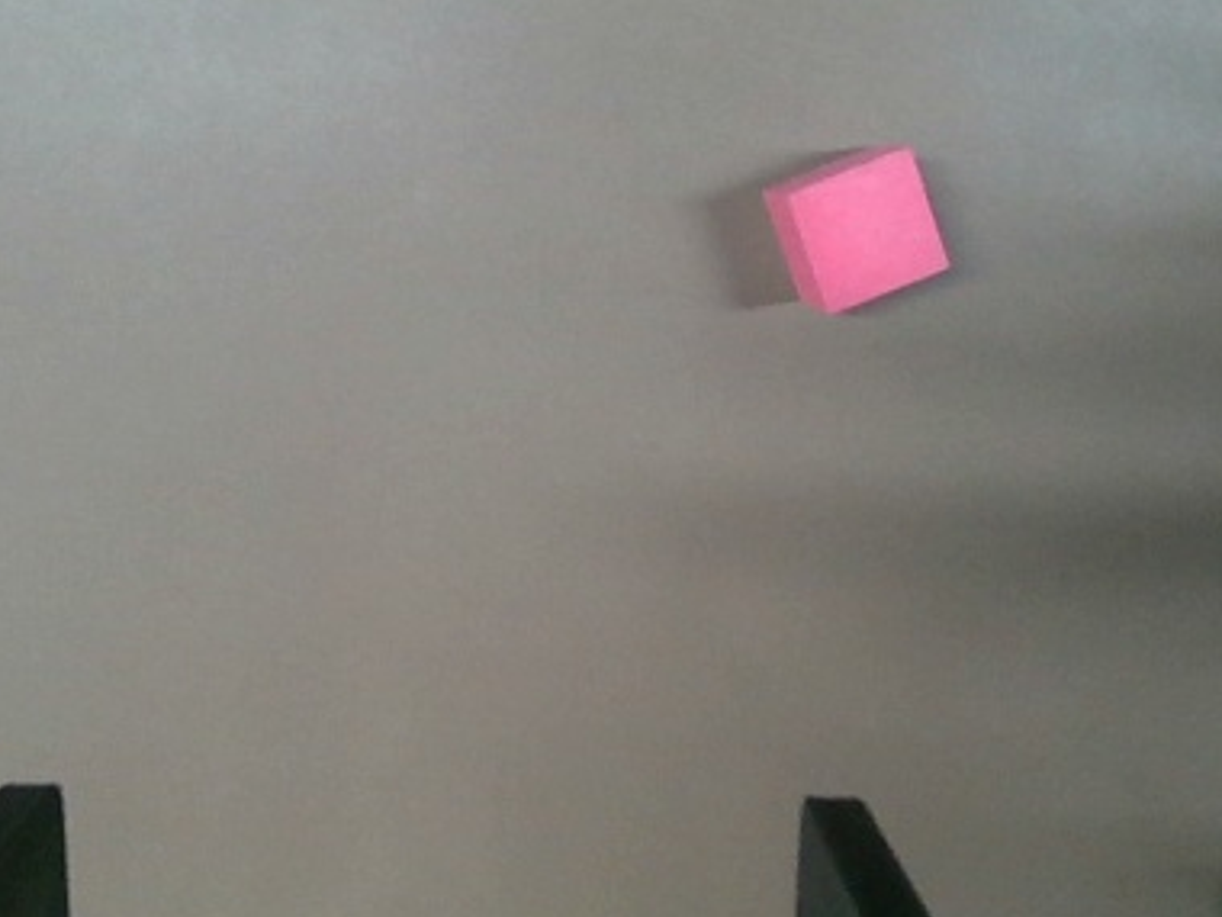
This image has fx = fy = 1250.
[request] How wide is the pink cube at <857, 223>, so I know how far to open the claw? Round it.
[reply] 7 centimeters
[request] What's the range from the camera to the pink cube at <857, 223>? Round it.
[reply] 57 centimeters
